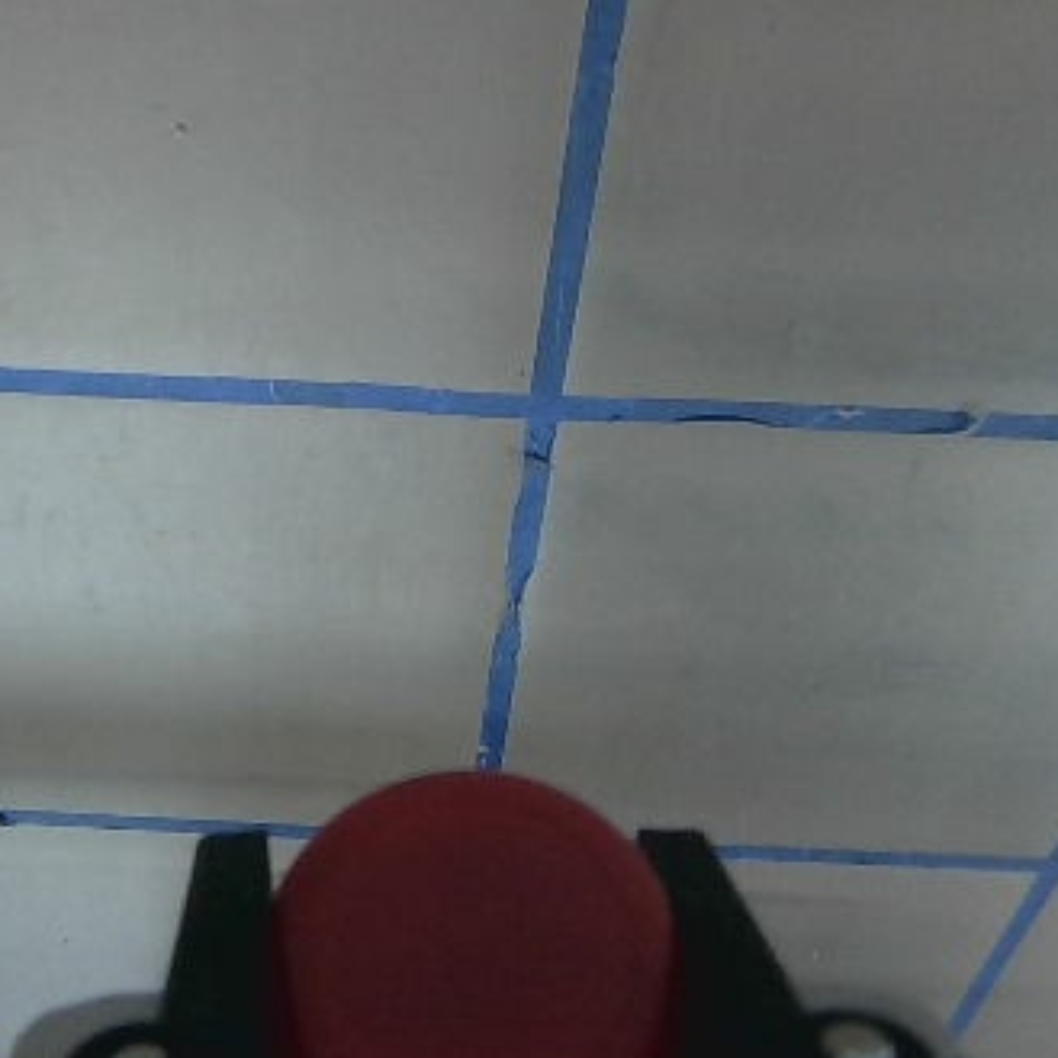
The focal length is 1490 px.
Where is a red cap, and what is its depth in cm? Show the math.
Location: (471, 924)
Edge pixels: (274, 959), (673, 959)
Apparent span = 673 - 274 = 399 px
Physical span ~ 3.4 cm
Depth = focal length * physical span / apparent span = 1490 * 3.4 / 399 = 12.7 cm
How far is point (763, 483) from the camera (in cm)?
47.9
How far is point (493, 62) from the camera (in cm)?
38.6
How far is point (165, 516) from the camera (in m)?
0.498
